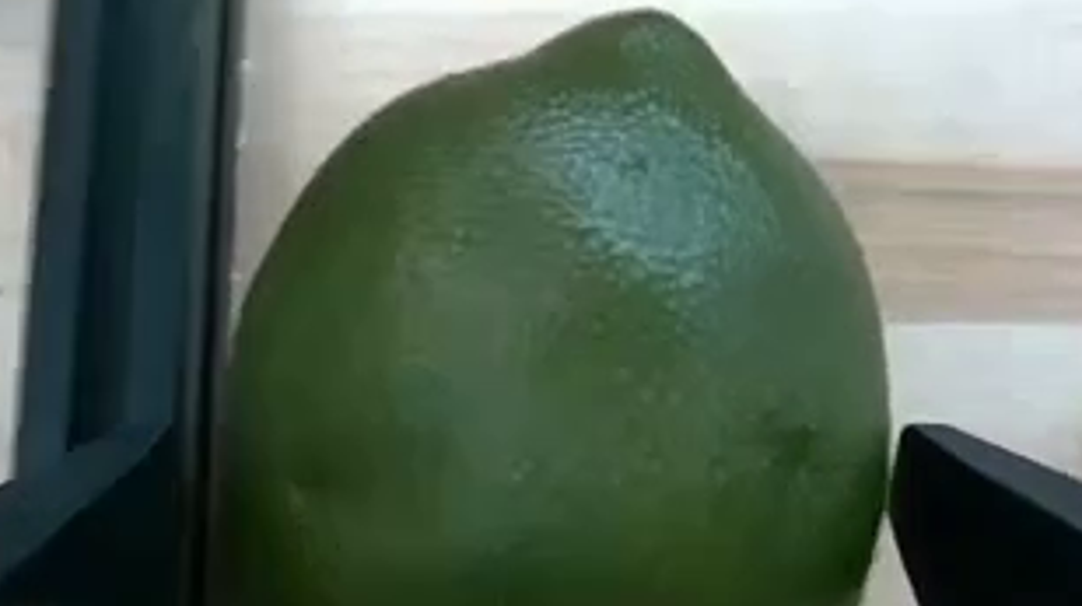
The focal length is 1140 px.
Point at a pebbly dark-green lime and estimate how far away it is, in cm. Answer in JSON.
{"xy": [558, 415], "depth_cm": 9.7}
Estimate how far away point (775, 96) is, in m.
0.160
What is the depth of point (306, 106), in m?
0.164
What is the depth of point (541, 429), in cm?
9.7
